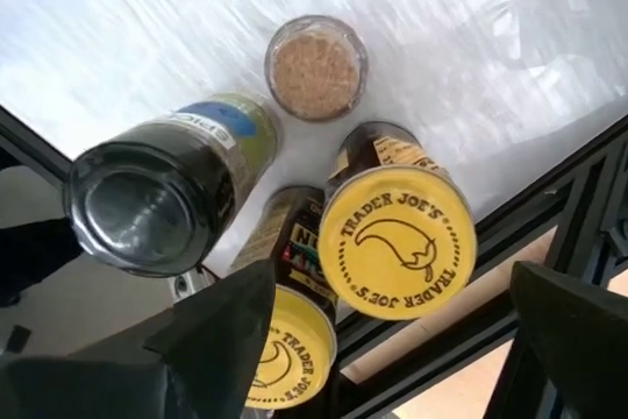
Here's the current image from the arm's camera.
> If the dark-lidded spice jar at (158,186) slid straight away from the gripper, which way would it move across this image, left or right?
Left
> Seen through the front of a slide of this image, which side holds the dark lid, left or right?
Left
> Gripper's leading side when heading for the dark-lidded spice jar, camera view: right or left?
Left
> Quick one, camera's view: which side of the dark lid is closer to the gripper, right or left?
Right
